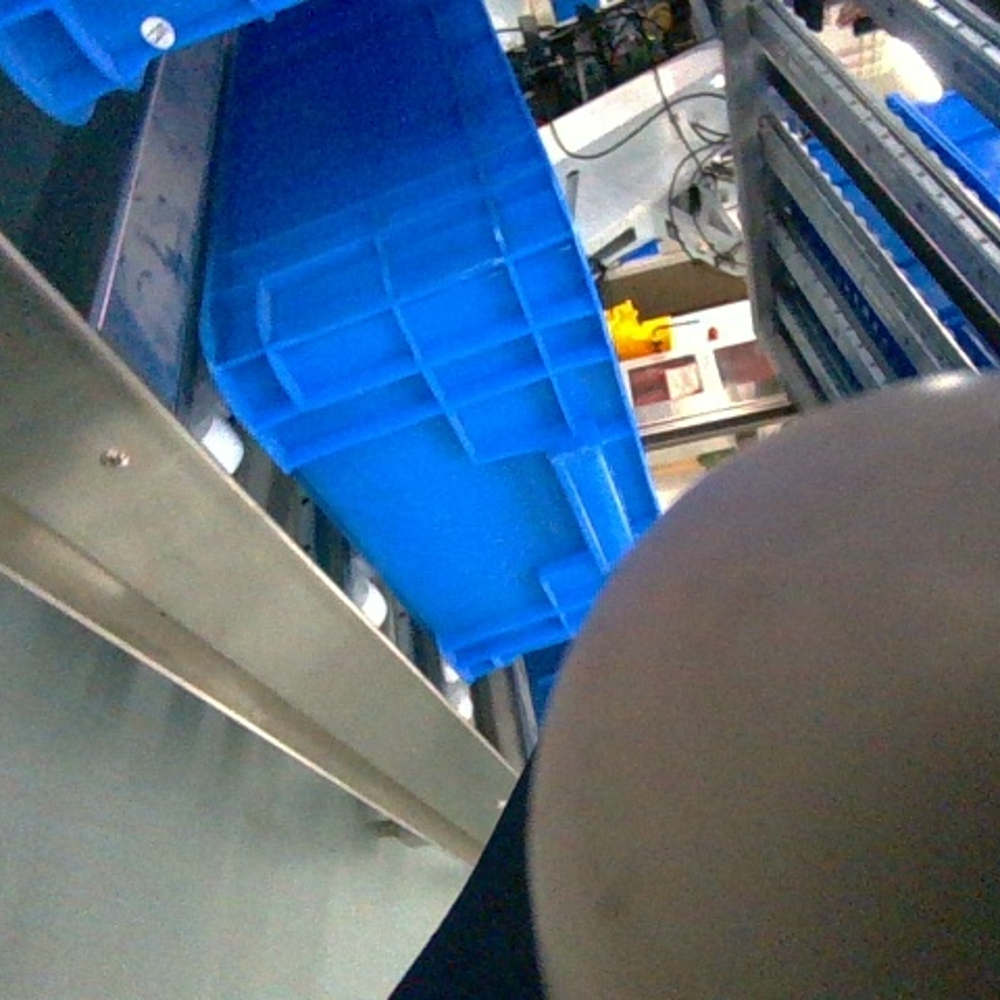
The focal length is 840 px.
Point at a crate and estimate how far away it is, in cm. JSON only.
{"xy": [407, 334], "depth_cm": 33.9}
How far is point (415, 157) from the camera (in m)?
0.384
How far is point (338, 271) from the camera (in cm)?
34.9
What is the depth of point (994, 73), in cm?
61.8
